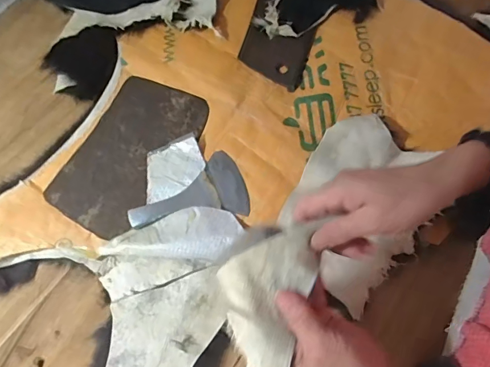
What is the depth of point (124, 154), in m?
0.514
